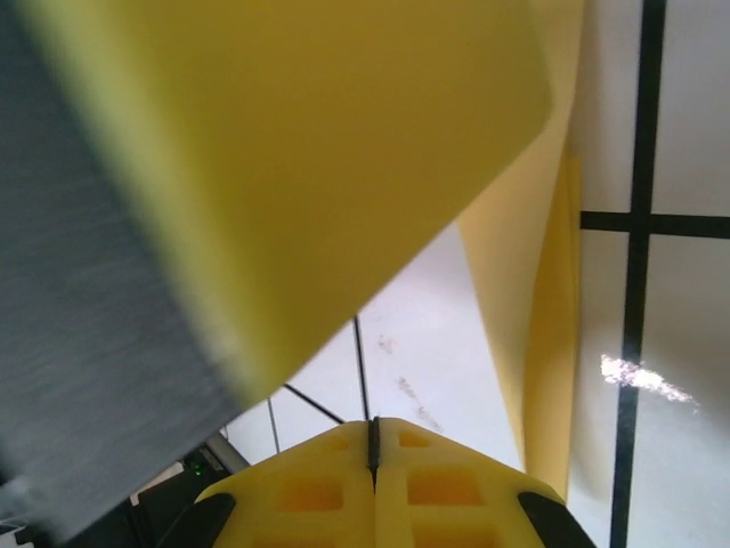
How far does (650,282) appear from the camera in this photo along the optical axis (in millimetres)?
91

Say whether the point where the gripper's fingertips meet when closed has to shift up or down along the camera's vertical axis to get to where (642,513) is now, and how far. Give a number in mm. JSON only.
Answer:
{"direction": "down", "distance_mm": 20}

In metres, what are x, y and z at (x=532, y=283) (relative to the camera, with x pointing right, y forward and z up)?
(0.042, 0.112, -0.001)

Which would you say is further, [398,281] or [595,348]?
[398,281]

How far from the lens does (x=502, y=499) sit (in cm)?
6.1

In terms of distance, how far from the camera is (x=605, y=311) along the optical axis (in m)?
0.099

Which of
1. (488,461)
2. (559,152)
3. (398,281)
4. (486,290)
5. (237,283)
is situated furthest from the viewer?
(398,281)

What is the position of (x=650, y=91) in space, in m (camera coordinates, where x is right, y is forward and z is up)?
(0.053, 0.082, 0.034)

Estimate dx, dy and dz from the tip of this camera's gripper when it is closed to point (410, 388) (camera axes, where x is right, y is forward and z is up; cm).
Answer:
(1.4, 6.9, -0.5)

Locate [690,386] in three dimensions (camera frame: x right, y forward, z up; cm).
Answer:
(6.6, 9.0, -2.2)

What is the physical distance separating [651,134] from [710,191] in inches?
0.57

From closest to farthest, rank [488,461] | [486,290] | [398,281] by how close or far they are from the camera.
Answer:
[488,461], [486,290], [398,281]

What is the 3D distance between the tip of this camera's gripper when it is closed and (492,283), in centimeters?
5.5

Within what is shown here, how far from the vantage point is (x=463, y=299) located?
0.132 metres

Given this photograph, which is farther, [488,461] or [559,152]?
[559,152]

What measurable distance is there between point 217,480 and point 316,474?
0.392m

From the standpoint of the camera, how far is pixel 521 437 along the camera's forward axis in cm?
12.6

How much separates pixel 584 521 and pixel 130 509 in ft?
1.242

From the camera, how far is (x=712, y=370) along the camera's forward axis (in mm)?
86

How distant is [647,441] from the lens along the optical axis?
0.099m

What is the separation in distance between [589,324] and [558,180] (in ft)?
0.110

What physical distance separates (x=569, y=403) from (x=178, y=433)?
0.099 meters

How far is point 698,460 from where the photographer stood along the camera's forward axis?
0.092m

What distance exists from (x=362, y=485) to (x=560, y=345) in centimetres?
6.6

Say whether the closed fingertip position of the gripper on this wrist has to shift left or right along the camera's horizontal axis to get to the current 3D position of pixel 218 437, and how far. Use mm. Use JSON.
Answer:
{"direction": "left", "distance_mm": 131}

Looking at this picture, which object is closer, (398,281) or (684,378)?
(684,378)

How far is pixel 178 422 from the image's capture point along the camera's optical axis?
0.039 metres
